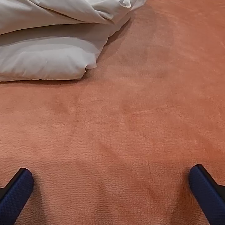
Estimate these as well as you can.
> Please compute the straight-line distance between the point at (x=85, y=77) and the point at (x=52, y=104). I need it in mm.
43 millimeters
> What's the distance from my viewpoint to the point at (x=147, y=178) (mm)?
118 millimeters
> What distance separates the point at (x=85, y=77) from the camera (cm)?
18.1 centimeters
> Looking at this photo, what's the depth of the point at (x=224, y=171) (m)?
0.117 meters
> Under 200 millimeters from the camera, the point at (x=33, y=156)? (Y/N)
Y
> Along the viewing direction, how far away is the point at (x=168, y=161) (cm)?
12.5 centimeters
